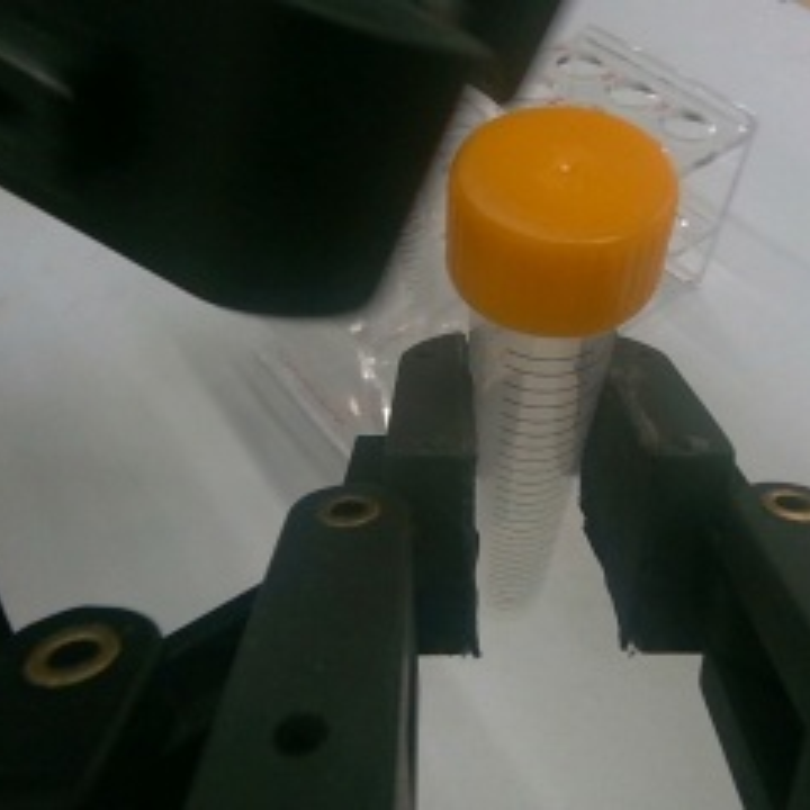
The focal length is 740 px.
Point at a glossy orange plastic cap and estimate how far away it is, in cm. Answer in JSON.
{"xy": [561, 190], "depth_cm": 5.7}
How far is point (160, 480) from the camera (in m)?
0.23
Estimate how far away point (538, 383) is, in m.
0.07
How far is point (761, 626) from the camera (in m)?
0.06
